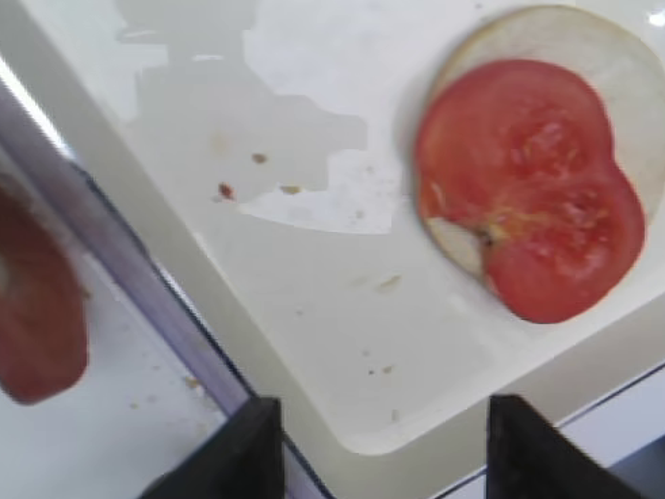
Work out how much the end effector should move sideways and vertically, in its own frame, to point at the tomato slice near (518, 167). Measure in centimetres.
Right: 4.2 cm; up: 3.1 cm
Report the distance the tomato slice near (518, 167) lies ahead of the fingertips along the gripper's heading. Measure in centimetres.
10.3 cm
